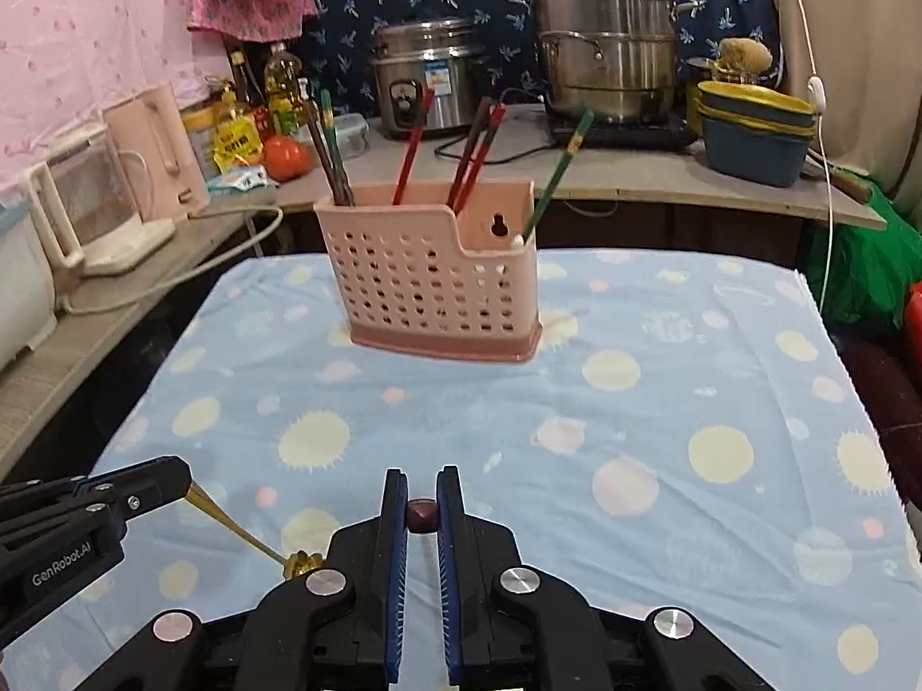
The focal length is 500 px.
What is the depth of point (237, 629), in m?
0.07
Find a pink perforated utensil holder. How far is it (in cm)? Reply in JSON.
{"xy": [427, 279], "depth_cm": 41.2}
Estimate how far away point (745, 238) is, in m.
0.74
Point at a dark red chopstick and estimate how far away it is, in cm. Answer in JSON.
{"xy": [409, 157], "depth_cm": 41.6}
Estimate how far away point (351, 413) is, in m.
0.42
